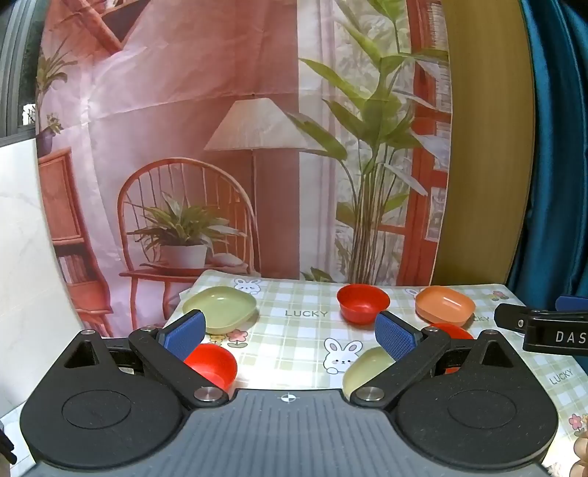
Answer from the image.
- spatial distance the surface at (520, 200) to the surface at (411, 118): 0.41 meters
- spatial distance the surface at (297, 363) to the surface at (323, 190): 0.39 meters
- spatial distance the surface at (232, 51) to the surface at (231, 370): 0.63 meters
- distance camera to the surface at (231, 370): 0.38 meters
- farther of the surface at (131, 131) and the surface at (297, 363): the surface at (131, 131)
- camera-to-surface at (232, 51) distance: 0.49 meters
